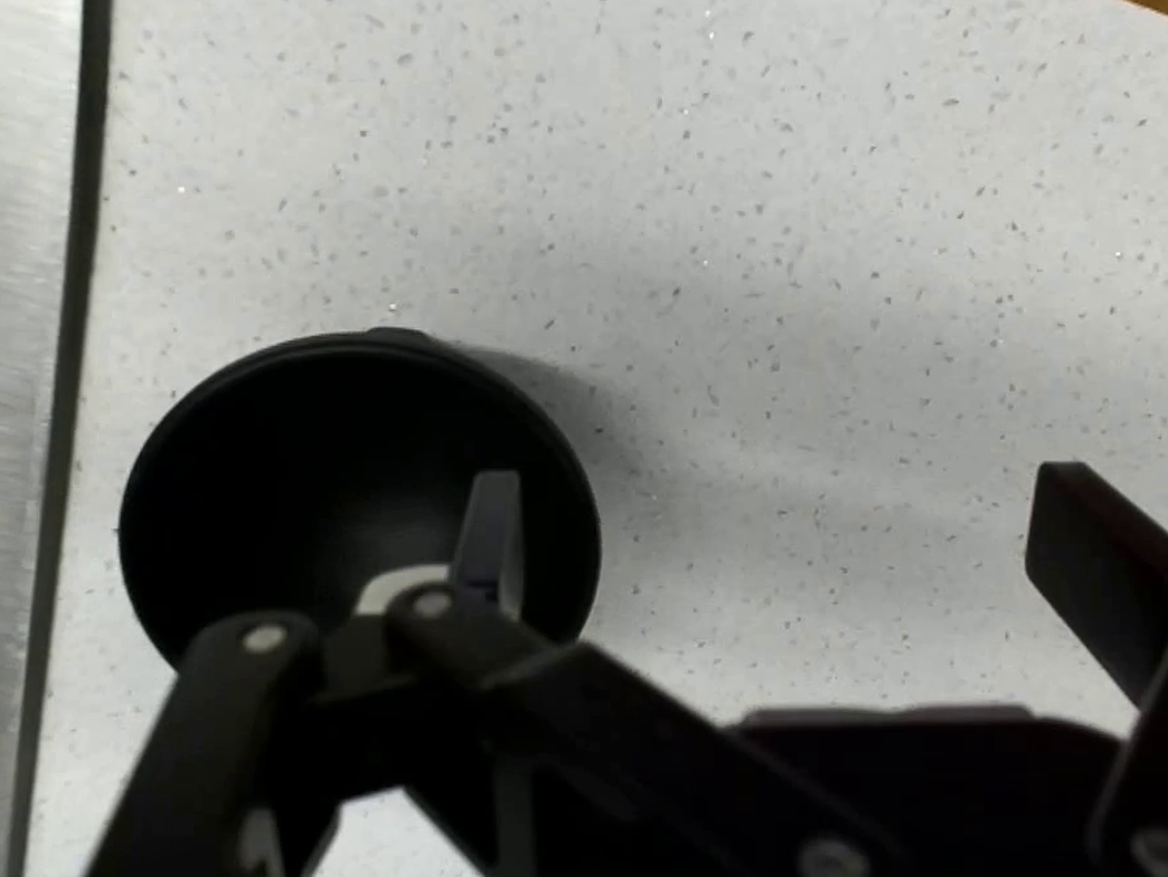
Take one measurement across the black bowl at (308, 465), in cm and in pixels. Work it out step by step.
True size ≈ 11.0 cm
Edge pixels: (123, 505), (585, 478)
Apparent size = √((585 − 123)² + (505 − 478)²) = 463 px
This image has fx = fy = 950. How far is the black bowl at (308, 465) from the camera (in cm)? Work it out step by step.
Depth = focal length × true size ÷ apparent size = 950 × 11.0 ÷ 463 = 22.6 cm
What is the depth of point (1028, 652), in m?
0.352
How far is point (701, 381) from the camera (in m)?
0.303
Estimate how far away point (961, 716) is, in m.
0.101
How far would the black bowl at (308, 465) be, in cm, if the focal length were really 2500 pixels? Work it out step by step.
Depth = focal length × true size ÷ apparent size = 2500 × 11.0 ÷ 463 = 59.4 cm
